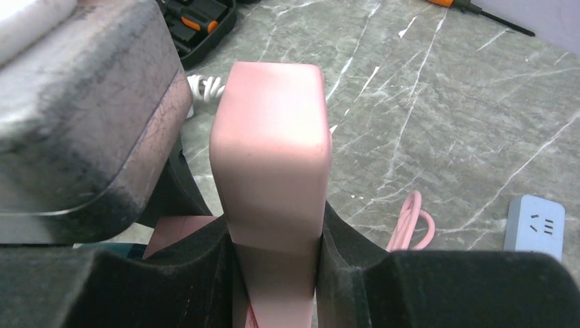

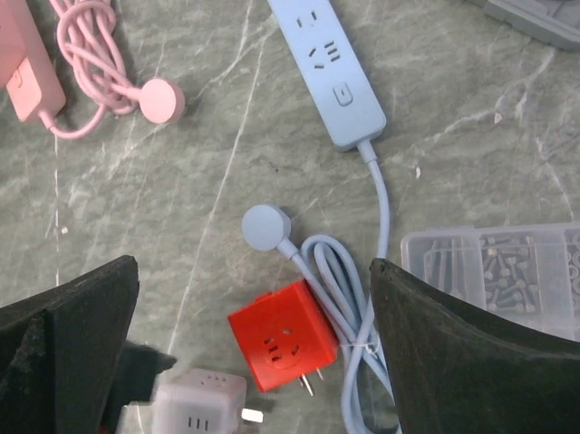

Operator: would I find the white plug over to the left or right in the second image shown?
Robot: Left.
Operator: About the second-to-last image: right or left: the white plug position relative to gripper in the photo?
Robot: Right.
